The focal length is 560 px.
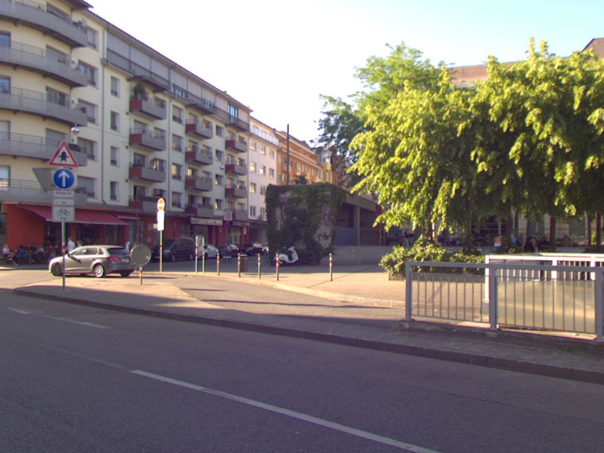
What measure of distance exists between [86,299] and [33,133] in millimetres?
27403

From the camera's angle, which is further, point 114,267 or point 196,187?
point 196,187

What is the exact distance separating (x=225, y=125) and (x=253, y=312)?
57.9 metres

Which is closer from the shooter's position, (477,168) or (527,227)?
(477,168)

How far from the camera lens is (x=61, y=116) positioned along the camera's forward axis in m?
37.3

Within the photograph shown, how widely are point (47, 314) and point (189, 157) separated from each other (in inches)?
1840

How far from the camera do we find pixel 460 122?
19.0 m

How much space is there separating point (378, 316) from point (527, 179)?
899 cm

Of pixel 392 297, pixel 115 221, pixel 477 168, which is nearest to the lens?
pixel 392 297

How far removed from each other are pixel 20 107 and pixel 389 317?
32.0 m

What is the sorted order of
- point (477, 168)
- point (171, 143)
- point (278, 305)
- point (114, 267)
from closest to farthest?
1. point (278, 305)
2. point (477, 168)
3. point (114, 267)
4. point (171, 143)

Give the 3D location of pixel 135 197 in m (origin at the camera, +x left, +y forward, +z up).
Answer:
(15.66, 52.06, 2.68)

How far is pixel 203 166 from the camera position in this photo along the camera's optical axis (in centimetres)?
6122

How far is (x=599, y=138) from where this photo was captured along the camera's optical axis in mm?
16756

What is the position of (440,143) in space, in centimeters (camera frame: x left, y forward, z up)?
(-463, 1863, 269)

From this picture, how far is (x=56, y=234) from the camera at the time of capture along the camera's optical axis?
46.6 metres

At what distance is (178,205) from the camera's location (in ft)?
185

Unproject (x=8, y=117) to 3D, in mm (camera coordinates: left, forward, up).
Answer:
(18870, 35372, 6765)

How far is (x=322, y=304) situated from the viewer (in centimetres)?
1323

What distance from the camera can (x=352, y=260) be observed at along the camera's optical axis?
3428 cm

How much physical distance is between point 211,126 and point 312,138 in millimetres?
29007

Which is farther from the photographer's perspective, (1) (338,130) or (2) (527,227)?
(2) (527,227)

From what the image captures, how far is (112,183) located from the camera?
46.0 metres
